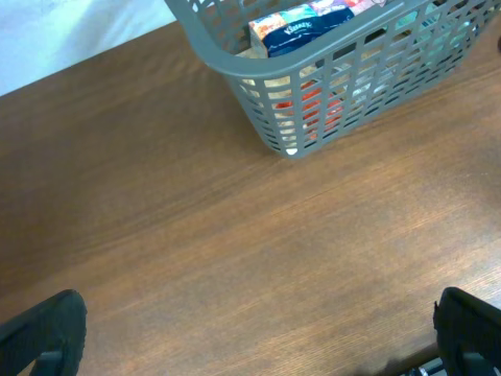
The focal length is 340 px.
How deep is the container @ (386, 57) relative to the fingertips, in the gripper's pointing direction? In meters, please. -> 0.332m in the pointing direction.
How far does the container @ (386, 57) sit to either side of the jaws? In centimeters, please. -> Roughly 12.7cm right for the container @ (386, 57).
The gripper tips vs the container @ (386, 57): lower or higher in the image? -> The gripper tips are lower in the image.
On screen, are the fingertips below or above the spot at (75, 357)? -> The fingertips appear above the spot at (75, 357) in the picture.
